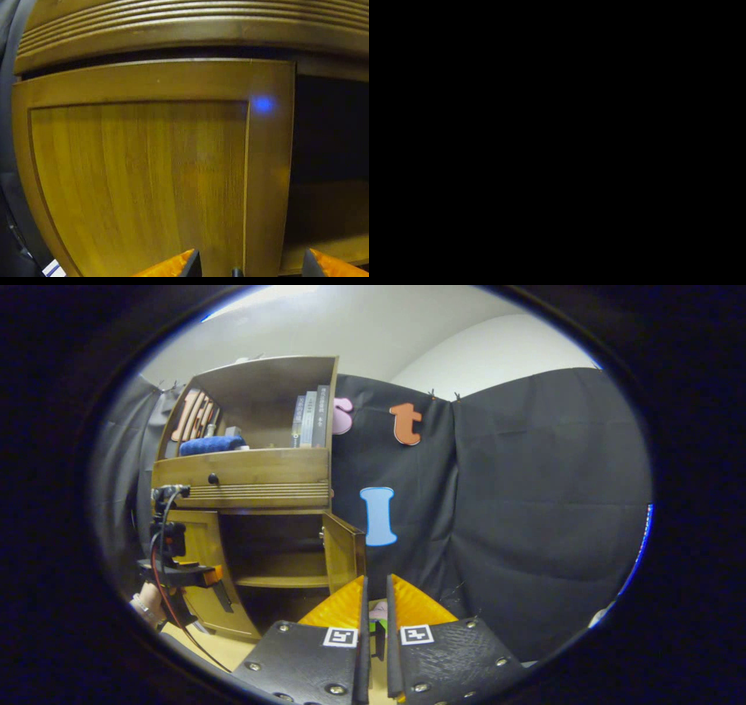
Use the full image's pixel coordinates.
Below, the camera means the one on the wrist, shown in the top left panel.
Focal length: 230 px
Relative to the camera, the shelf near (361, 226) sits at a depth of 8.4 in.
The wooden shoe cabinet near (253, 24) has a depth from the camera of 4.9 in.
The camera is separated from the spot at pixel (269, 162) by 5.8 in.
